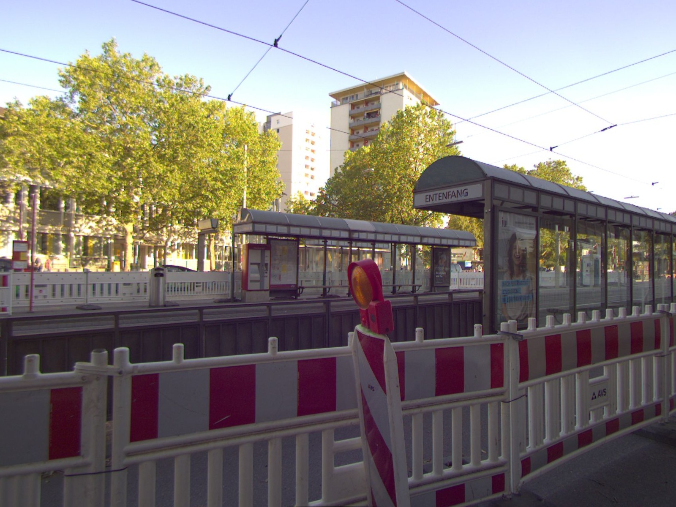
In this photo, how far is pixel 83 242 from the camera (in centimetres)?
3855

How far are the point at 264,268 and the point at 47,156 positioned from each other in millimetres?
20150

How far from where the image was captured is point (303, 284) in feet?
51.9

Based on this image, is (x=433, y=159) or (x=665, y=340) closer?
(x=665, y=340)

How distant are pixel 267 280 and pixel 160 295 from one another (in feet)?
11.6

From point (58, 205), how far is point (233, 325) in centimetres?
3497

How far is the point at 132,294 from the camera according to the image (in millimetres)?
12877

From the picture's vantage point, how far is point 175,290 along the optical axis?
13.6m

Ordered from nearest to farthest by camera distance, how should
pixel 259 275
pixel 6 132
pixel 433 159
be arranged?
pixel 433 159
pixel 259 275
pixel 6 132

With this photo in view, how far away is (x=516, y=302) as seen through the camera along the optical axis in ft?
22.5

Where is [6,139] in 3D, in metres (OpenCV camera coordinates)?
(-19.28, -6.40, 24.16)

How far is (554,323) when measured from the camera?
31.2 ft

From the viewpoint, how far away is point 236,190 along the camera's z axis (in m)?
37.6

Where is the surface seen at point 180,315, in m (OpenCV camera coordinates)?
(-4.19, 1.59, 11.05)

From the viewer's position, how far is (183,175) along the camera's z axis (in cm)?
3464

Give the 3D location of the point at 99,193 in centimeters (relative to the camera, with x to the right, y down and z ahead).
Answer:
(-1925, -464, 3344)

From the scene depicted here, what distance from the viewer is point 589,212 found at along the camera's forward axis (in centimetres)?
858

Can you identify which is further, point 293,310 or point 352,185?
point 352,185

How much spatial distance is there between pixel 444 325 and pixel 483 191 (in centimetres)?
212

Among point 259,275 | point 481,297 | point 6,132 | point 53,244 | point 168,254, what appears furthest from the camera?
point 168,254

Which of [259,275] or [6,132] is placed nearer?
[259,275]

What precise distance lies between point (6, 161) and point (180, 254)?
2464cm

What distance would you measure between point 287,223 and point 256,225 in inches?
47.5
